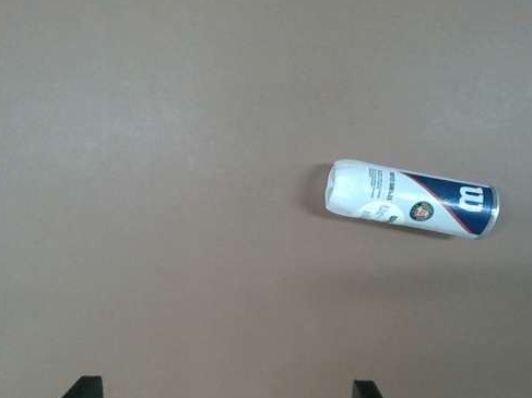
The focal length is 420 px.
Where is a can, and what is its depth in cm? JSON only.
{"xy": [368, 191], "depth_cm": 53.8}
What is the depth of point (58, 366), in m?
0.672
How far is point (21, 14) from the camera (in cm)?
57.6
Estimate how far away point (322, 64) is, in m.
0.580
